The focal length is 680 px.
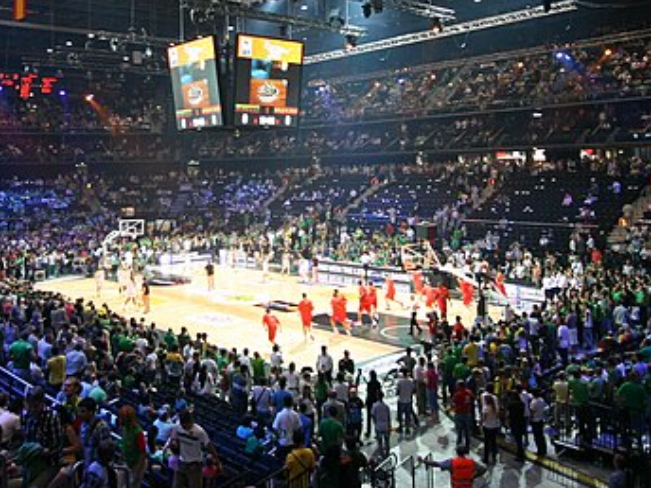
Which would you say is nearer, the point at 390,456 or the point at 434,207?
the point at 390,456

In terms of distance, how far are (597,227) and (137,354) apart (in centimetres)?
1983

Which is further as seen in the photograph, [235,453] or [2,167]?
[2,167]

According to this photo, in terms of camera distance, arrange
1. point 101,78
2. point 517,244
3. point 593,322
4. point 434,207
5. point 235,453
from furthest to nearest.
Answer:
point 101,78 > point 434,207 > point 517,244 > point 593,322 > point 235,453

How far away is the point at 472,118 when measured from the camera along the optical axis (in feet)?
121

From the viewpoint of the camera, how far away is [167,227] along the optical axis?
39606 mm

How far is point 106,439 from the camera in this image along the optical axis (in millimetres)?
7450

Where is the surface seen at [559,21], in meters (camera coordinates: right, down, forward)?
(11.92, -11.45, 34.22)

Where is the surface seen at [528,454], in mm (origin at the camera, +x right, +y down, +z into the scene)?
(3251, 3305, 11829)

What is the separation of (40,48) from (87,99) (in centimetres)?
763

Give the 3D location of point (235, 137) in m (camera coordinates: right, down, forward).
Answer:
(-6.55, -7.86, 48.58)

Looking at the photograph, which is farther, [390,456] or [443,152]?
[443,152]

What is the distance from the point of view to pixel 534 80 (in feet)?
112

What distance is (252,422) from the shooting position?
424 inches

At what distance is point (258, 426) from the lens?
10561 millimetres

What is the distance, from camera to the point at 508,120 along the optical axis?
3519 centimetres

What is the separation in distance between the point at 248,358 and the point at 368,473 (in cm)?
584

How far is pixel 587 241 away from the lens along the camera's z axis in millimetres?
26303

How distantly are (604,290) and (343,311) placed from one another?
24.3ft

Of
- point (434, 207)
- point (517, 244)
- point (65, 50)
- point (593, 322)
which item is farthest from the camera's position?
point (65, 50)

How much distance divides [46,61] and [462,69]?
24.9m

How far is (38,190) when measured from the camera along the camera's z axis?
40878 mm

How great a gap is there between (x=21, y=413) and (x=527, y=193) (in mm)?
25952
